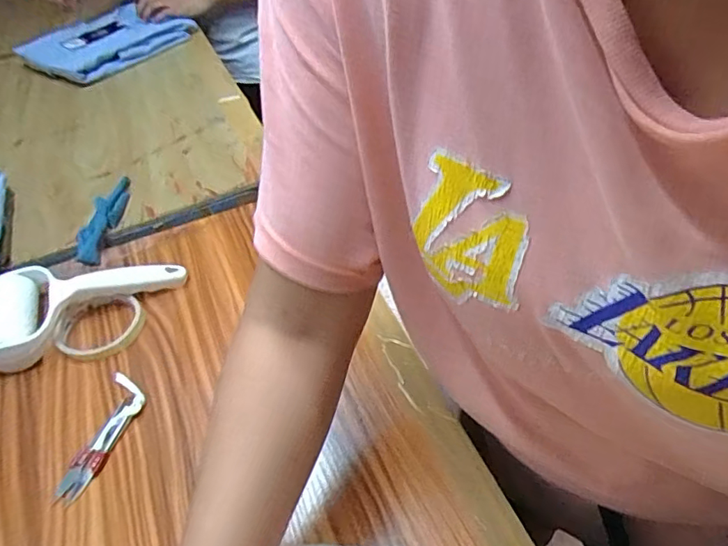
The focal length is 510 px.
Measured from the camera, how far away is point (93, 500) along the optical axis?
1.455ft

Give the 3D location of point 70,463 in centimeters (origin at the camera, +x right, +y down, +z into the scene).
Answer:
(-24.9, 16.6, 46.4)

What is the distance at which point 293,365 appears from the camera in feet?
1.03

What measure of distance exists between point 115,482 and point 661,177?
0.47m

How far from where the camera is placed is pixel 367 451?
1.417 ft

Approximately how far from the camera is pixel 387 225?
283mm

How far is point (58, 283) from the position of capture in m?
0.59

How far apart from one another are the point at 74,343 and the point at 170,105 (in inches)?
19.82

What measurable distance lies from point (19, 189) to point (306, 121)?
2.219 feet

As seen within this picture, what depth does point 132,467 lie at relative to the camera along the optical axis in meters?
0.46

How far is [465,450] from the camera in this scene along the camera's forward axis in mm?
417

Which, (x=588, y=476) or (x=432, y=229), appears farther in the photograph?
(x=588, y=476)

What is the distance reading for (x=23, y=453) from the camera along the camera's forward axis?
486mm

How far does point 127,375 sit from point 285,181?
34.8 centimetres

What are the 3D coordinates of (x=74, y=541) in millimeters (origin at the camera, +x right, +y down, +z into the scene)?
(-227, 214, 420)

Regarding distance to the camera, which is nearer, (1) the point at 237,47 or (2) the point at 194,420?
(2) the point at 194,420

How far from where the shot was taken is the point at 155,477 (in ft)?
1.48

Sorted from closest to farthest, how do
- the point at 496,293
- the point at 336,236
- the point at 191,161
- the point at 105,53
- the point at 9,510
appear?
the point at 496,293
the point at 336,236
the point at 9,510
the point at 191,161
the point at 105,53

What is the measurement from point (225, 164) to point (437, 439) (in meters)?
0.52

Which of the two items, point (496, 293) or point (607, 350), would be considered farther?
point (496, 293)

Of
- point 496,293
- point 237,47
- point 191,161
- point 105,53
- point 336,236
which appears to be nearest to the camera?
point 496,293

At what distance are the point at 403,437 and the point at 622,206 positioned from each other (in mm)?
314

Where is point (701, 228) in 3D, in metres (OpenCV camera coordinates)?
(0.116, -0.016, 0.164)
